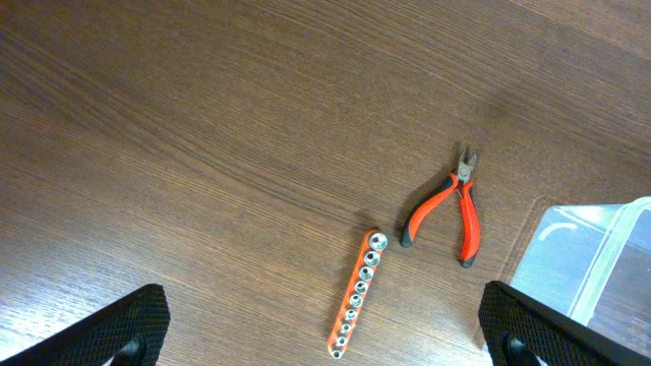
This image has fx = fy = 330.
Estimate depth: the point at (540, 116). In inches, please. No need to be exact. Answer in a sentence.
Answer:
It's roughly 13 inches from the lens.
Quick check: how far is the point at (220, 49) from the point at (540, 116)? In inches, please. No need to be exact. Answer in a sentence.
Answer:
The distance is about 13 inches.
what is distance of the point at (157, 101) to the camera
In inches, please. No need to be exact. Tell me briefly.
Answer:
About 12 inches from the camera.
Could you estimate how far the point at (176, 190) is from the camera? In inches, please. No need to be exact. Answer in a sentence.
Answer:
Its depth is about 12 inches.
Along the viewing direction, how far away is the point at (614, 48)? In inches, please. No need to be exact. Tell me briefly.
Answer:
Somewhere near 13 inches.
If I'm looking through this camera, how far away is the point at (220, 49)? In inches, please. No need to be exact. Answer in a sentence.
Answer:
That's 12 inches.
